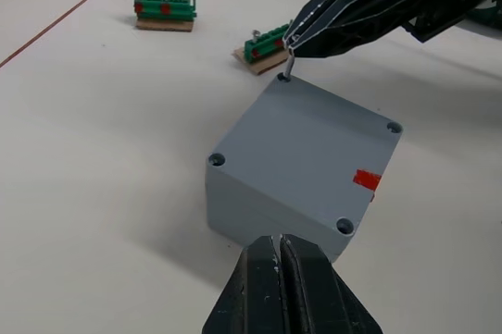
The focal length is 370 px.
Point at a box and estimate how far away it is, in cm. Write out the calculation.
Position in the image: (302, 172)
Edges: (222, 138), (367, 206)
Size in the image = √((367 - 222)² + (206 - 138)²) = 160 px
Physical size ≈ 6.9 cm
Distance = focal length × physical size / size in the image = 370 × 6.9 / 160 = 16.0 cm
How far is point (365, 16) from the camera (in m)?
0.161
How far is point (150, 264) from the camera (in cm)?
18.9
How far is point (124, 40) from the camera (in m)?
0.279
